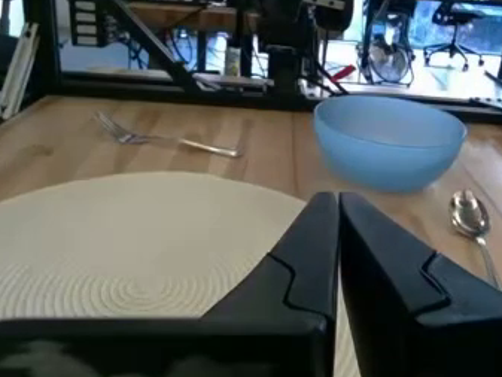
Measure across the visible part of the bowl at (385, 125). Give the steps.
Real size ≈ 14.8 cm
Edge pixels: (316, 134), (458, 154)
Size in pixels = √((458 − 316)² + (154 − 134)²) = 143 px
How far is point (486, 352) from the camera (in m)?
0.043
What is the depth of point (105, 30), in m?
1.804
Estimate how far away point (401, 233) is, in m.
0.083
